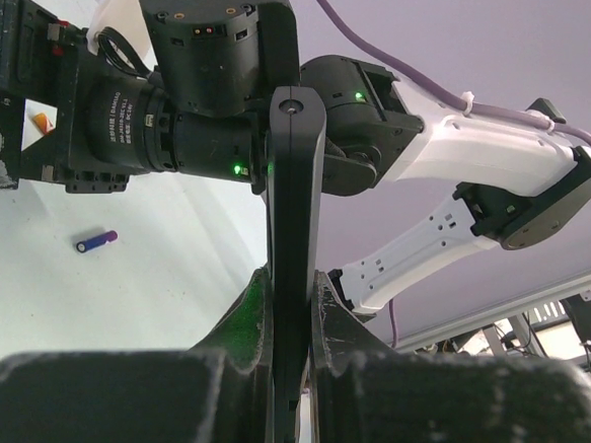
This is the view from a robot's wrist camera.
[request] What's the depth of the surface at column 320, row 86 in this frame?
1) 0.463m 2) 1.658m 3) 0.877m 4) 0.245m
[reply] 4) 0.245m
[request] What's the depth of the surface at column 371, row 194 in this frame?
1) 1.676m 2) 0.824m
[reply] 2) 0.824m
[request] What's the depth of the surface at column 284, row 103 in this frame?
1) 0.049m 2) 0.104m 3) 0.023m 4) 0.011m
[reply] 2) 0.104m
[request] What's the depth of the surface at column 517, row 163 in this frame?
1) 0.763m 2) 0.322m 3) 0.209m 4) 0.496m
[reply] 2) 0.322m
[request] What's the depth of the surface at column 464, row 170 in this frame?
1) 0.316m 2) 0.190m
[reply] 1) 0.316m
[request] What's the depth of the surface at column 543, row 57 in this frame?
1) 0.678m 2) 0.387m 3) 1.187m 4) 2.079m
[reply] 1) 0.678m
